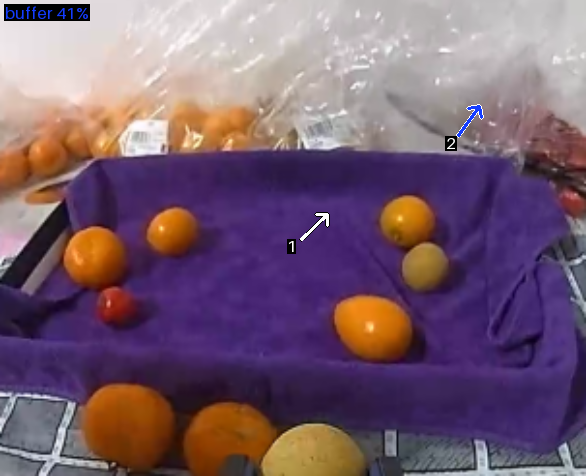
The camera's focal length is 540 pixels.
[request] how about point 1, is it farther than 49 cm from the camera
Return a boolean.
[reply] false
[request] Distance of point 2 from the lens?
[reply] 37.4 cm
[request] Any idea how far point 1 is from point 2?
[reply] 13.6 cm
